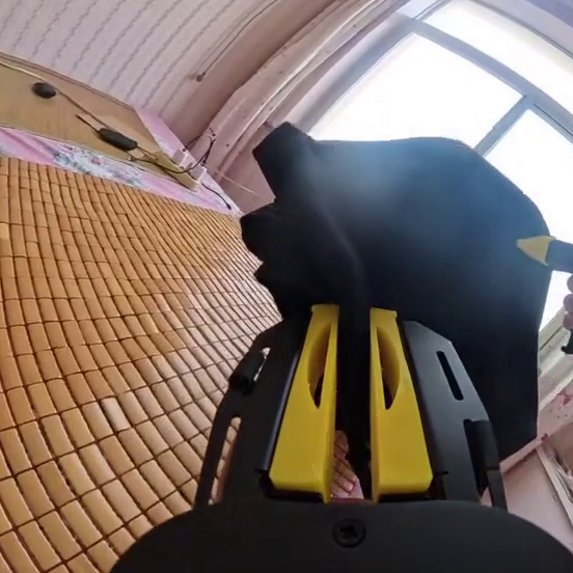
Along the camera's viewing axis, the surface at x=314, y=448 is 7cm out.
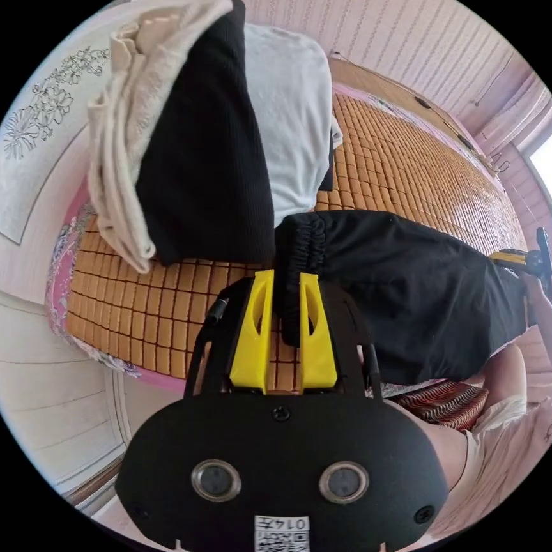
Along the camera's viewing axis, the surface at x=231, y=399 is 5cm out.
